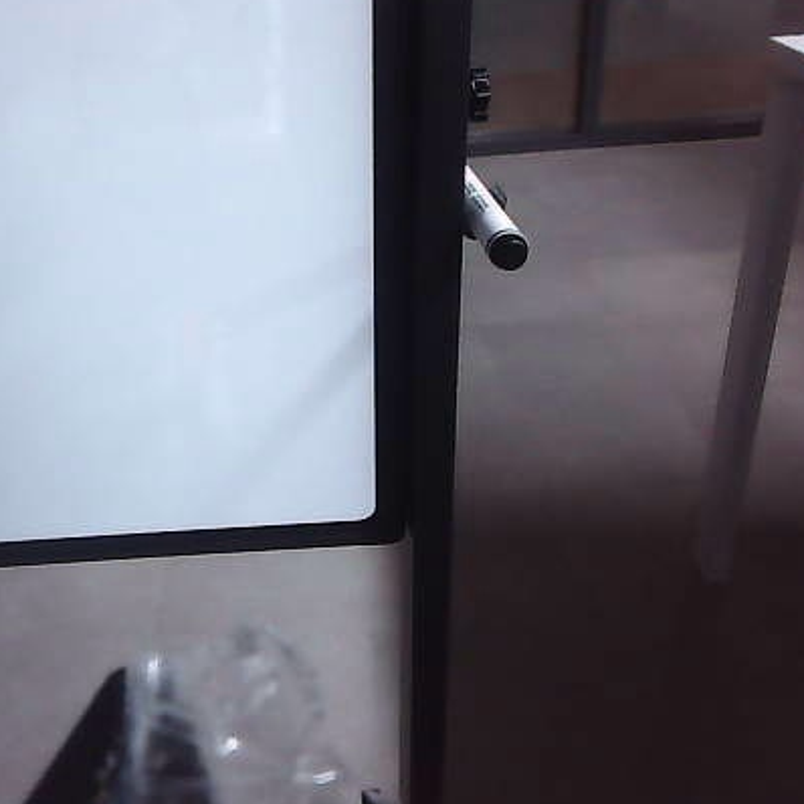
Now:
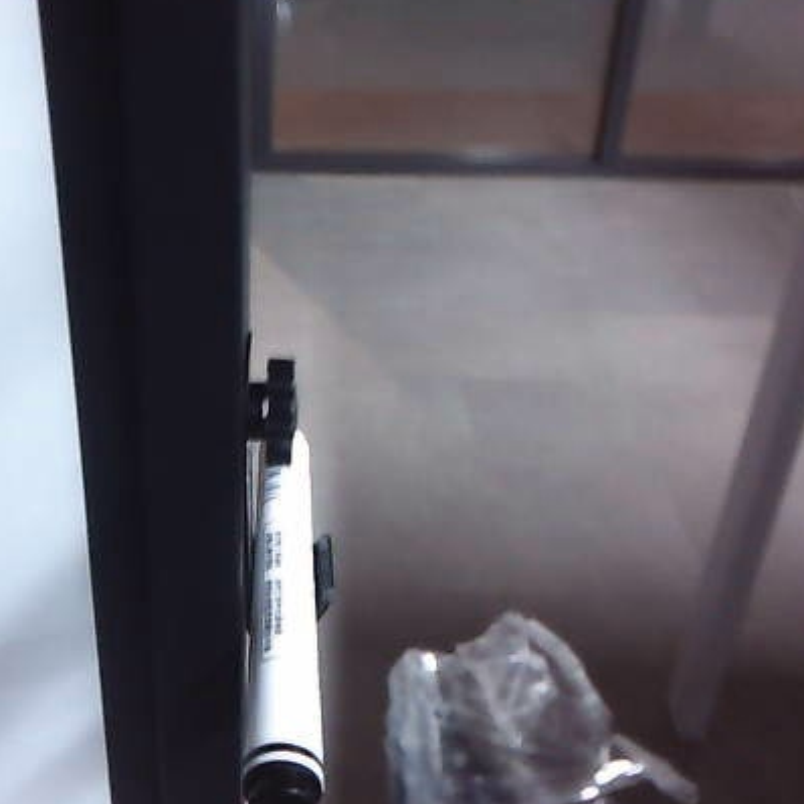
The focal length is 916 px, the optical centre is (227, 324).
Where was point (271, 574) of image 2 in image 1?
[473, 193]
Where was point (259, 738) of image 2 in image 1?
[499, 225]
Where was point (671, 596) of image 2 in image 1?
[687, 478]
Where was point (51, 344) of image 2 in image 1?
[367, 58]
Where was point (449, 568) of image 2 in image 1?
[490, 474]
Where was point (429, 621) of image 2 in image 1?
[478, 515]
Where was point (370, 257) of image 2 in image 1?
hidden
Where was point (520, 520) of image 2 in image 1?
[547, 431]
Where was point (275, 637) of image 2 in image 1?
[490, 203]
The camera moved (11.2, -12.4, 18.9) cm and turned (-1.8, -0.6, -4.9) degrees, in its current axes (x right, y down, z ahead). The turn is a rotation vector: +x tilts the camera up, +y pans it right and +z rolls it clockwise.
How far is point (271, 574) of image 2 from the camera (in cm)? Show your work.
In image 1: (473, 193)
Lens distortion: small
With the camera's turn undone = (473, 193) rotated by (1.8, 0.6, 4.9) degrees = (496, 185)
Parallax in y = 185 - 574 = -389 px
Pixels from centre = 185 - 324 = -139 px
Depth = (focal length * move down - pixels from centre * move ahead) / parallax = (916 * (-12.4) - (-139) * 18.9) / (-389) = (-11358.4 - (-2627.1)) / (-389) = -8731.3 / (-389) = 22.4 cm
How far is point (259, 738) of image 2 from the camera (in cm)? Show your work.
In image 1: (499, 225)
Lens distortion: small
With the camera's turn undone = (499, 225) rotated by (1.8, 0.6, 4.9) degrees = (519, 220)
Parallax in y = 220 - 738 = -518 px
Pixels from centre = 220 - 324 = -104 px
Depth = (focal length * move down - pixels from centre * move ahead) / parallax = (916 * (-12.4) - (-104) * 18.9) / (-518) = (-11358.4 - (-1965.6)) / (-518) = -9392.8 / (-518) = 18.1 cm
